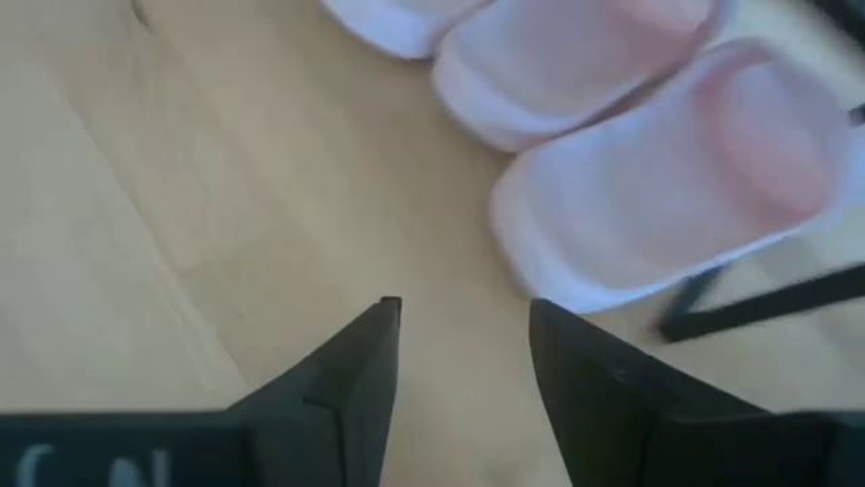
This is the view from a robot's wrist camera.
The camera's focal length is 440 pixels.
To grasp the pink slide at (611, 181), the jaws have to slide right.
Along the gripper's pointing direction, the pink slide at (611, 181) lies ahead of the fingertips by 4 inches.
